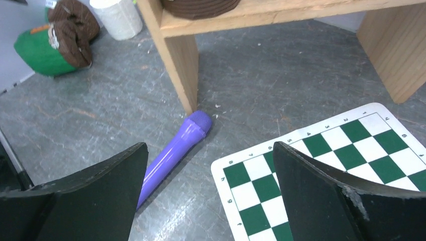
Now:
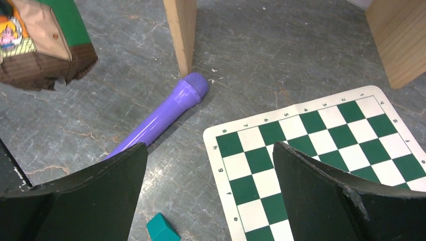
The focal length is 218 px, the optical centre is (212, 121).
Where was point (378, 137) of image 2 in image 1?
[388, 154]
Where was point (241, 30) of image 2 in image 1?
[240, 67]
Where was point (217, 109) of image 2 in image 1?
[222, 142]
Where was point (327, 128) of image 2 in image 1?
[332, 150]
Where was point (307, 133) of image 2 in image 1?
[312, 157]
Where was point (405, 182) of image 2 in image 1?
out of view
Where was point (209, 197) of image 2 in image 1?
[220, 229]
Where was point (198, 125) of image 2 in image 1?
[205, 158]
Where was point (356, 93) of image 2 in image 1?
[359, 112]
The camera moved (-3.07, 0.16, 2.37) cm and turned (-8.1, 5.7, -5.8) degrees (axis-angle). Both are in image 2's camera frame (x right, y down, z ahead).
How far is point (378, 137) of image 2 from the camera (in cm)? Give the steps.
Same point in image 1: (388, 154)
Lens distortion: small
Without the rotation = (388, 154) rotated by (8.1, -5.7, 5.8) degrees = (350, 137)
Parallax in x = 350 - 378 = -28 px
Pixels from centre = 350 - 212 = 138 px
Depth = (focal length × move right - pixels from centre × move ahead) / parallax = (218 × (-3.07) - 138 × 2.37) / (-28) = (-669.26 - 327.06) / (-28) = -996.32 / (-28) = 35.6 cm
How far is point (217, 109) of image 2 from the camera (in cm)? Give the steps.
Same point in image 1: (222, 142)
Lens distortion: small
Without the rotation = (222, 142) rotated by (8.1, -5.7, 5.8) degrees = (200, 111)
Parallax in x = 200 - 217 = -17 px
Pixels from centre = 200 - 212 = -12 px
Depth = (focal length × move right - pixels from centre × move ahead) / parallax = (218 × (-3.07) - (-12) × 2.37) / (-17) = (-669.26 - (-28.44)) / (-17) = -640.82 / (-17) = 37.7 cm
